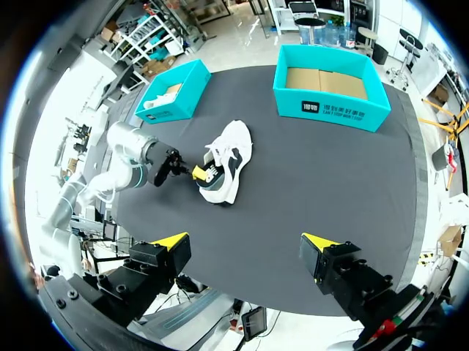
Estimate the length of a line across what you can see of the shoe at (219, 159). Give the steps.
True size ~ 12.6 cm
Edges: (204, 156), (243, 166)
Apparent size = sqrt((243 - 204)**2 + (166 - 156)**2) = 40 px
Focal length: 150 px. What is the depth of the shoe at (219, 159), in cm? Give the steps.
Depth = focal length * true size / apparent size = 150 * 12.6 / 40 = 47.2 cm
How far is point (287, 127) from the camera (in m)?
0.491
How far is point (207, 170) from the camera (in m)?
0.425
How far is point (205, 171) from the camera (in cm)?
42.1
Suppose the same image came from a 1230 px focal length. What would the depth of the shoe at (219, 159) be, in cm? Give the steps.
Depth = focal length * true size / apparent size = 1230 * 12.6 / 40 = 387.4 cm
